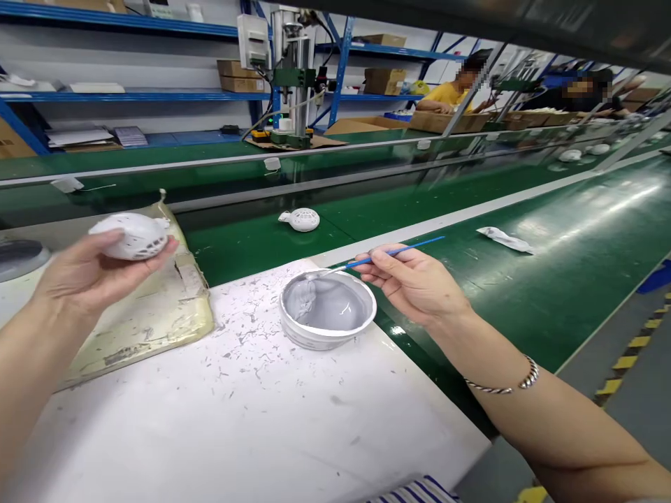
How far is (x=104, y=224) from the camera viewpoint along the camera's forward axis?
0.170 meters

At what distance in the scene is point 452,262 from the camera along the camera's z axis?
455 millimetres

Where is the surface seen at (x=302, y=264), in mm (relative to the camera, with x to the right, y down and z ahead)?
(-58, 30, 373)

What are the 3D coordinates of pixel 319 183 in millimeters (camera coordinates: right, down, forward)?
(-50, -261, 633)

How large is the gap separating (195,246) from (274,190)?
0.972 feet

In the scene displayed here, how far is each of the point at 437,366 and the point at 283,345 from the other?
0.188 meters

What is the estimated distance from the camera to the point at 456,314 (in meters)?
0.213

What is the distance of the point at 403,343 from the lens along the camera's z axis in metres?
0.302

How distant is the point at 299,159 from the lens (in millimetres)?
996

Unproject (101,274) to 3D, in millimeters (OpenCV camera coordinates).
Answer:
(-224, 30, 174)

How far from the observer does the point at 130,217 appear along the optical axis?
18.4 cm

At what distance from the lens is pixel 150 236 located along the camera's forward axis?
0.630 ft

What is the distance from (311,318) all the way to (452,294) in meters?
0.134

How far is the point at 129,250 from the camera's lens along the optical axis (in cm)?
18.1

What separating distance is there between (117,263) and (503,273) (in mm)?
595

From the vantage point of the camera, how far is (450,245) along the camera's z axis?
1.645 ft
